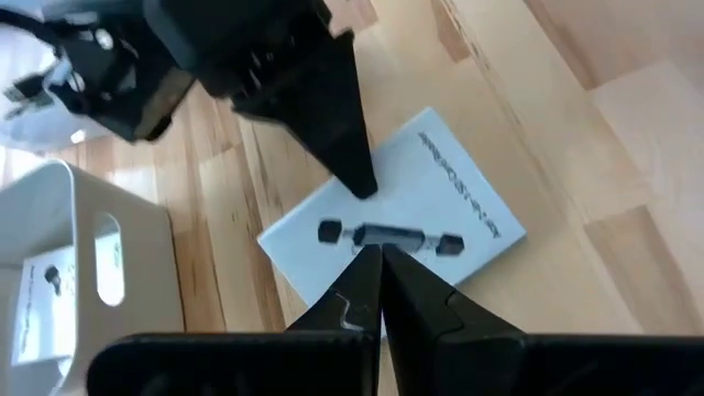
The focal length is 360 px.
### Which one is more distant from the lens: the surface at (24, 287) or the surface at (678, 250)?
The surface at (24, 287) sits farther back.

### Distance from camera to the surface at (145, 248) minus distance to the surface at (230, 85): what is it? In cm, please.
8.2 cm, approximately.

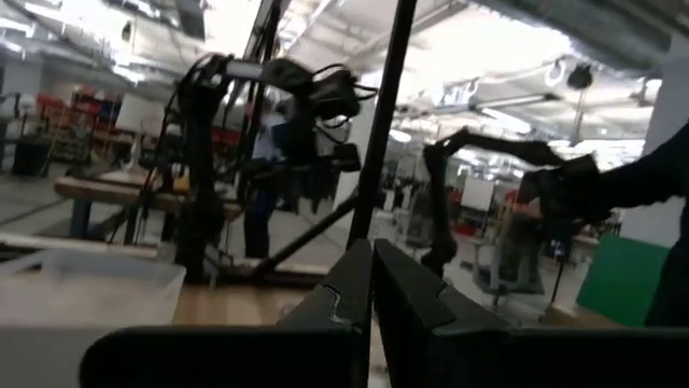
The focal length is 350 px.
### Which one is more distant from the lens: the surface at (612, 304) or the surface at (187, 51)?
The surface at (187, 51) sits farther back.

### Distance from camera to the surface at (360, 49) minus distance to the surface at (622, 35): what is it? In cm, please.
174.6 cm, approximately.

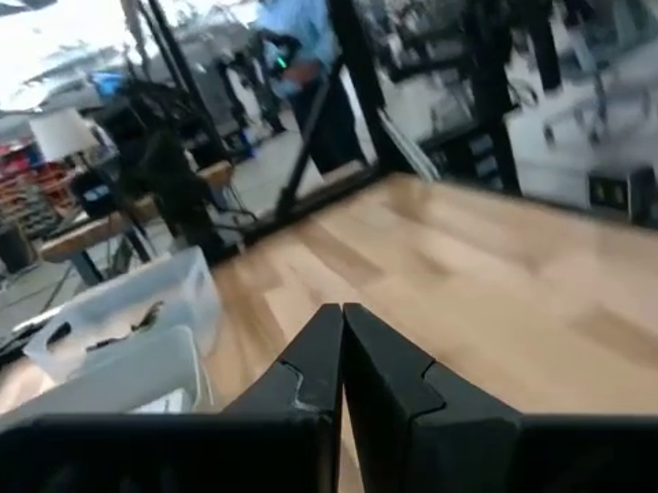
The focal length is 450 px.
### Which one is more distant from the lens: the surface at (37, 211) or the surface at (429, 145)?
The surface at (37, 211) sits farther back.

### Distance from camera to the surface at (406, 138) minus distance to the surface at (638, 234): what is it? In cm, please.
36.0 cm, approximately.

